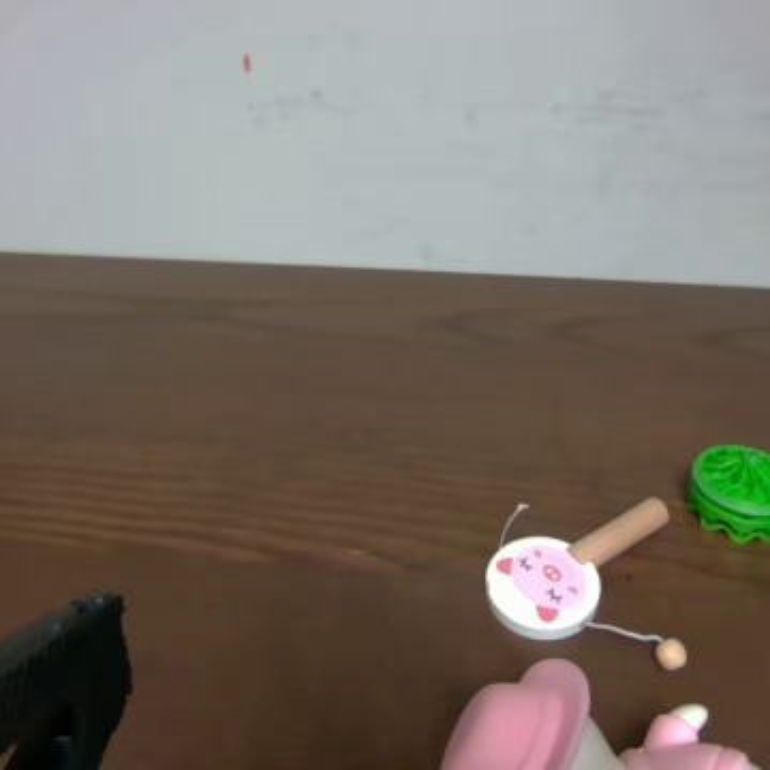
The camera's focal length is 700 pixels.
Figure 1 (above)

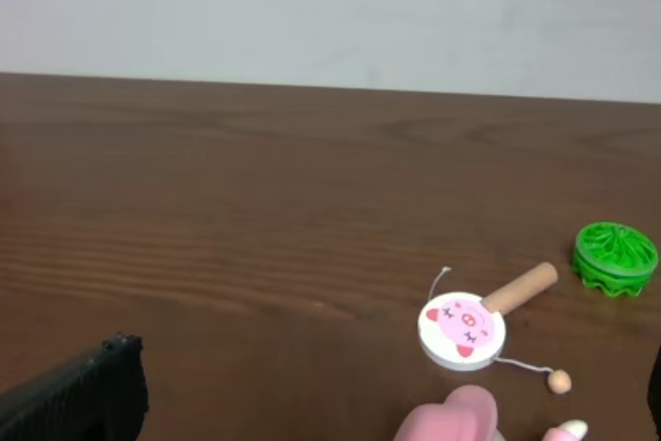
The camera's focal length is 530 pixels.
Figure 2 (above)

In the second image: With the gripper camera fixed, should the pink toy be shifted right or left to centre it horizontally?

left

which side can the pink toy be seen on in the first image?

right

